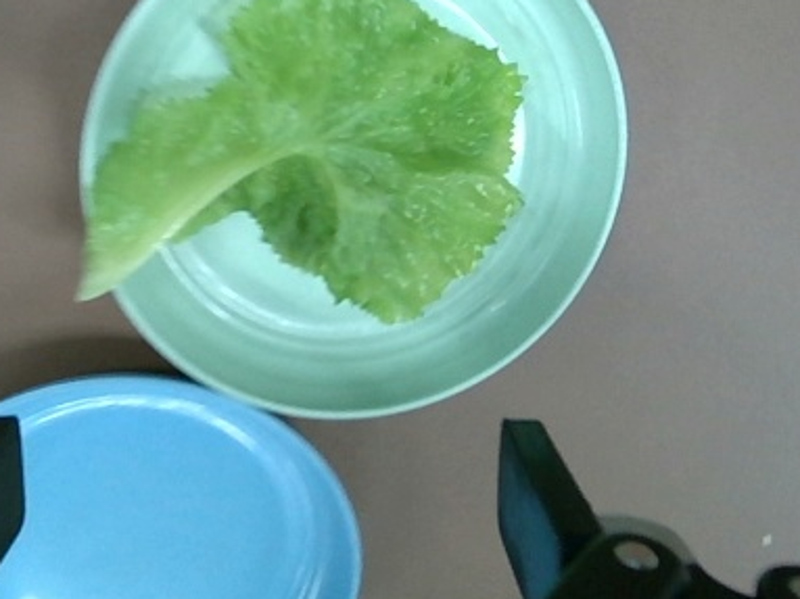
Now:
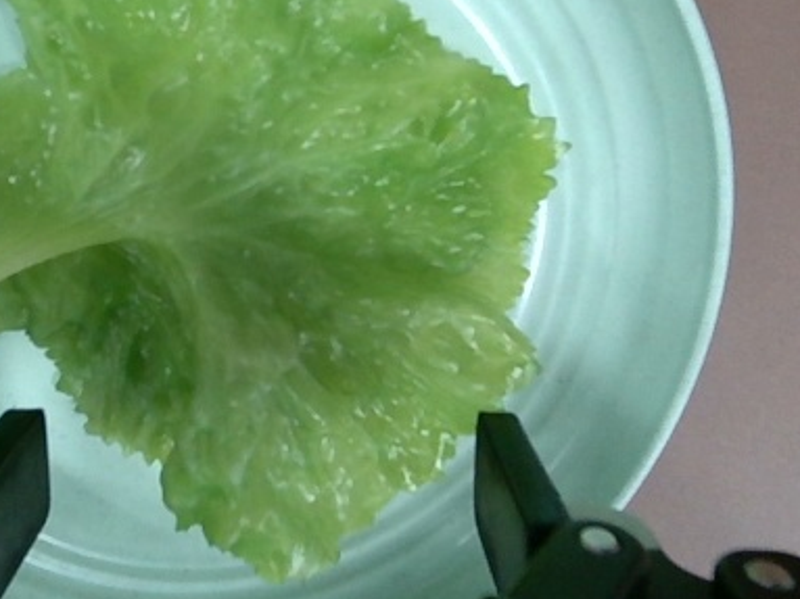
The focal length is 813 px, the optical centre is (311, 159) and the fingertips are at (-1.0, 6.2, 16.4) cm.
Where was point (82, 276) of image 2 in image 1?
[272, 178]
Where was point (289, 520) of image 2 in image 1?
[393, 292]
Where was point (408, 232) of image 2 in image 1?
[443, 136]
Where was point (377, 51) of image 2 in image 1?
[411, 40]
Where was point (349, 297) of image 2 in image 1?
[412, 173]
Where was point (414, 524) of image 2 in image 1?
[465, 298]
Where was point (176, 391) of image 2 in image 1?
[326, 235]
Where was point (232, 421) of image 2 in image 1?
[357, 240]
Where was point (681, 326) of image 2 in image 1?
[608, 172]
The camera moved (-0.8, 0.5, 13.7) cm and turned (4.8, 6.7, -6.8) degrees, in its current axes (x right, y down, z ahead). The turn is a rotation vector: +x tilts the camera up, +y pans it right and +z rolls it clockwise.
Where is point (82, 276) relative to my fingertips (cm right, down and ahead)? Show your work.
In image 1: (272, 178)
Lens distortion: small
Without the rotation = (272, 178) rotated by (-4.8, -6.7, 6.8) degrees = (169, 236)
Shift in x = 169 - 82 = 87 px
Pixels from centre = 169 - 311 = -142 px
Depth = (focal length · move right - pixels from centre · move ahead) / shift = (813 · (-0.8) - (-142) · 13.7) / 87 = (-650.4 - (-1945.4)) / 87 = 1295 / 87 = 14.9 cm
Right of the camera = (x - centre x) · depth / focal length = (82 - 311) · 14.9 / 813 = -4.2 cm
Down from the camera = (y - centre y) · depth / focal length = (276 - 159) · 14.9 / 813 = 2.1 cm
From the fingertips = (right, down, depth) - fingertips = (-4.2, 2.1, 14.9) - (-1.0, 6.2, 16.4) = (-3.2, -4.1, -1.5) cm
Between the fingers? no
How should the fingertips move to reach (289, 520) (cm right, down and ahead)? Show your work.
In image 1: (393, 292)
Lens distortion: small
Without the rotation = (393, 292) rotated by (-4.8, -6.7, 6.8) degrees = (278, 366)
Shift in y = 366 - 520 = -154 px
Pixels from centre = 366 - 159 = 207 px
Depth = (focal length · move down - pixels from centre · move ahead) / shift = (813 · 0.5 - 207 · 13.7) / (-154) = (406.5 - 2835.9) / (-154) = -2429.4 / (-154) = 15.8 cm
Right of the camera = (x - centre x) · depth / focal length = (289 - 311) · 15.8 / 813 = -0.4 cm
Down from the camera = (y - centre y) · depth / focal length = (520 - 159) · 15.8 / 813 = 7.0 cm
From the fingertips = (right, down, depth) - fingertips = (-0.4, 7.0, 15.8) - (-1.0, 6.2, 16.4) = (0.6, 0.8, -0.6) cm
Between the fingers? yes
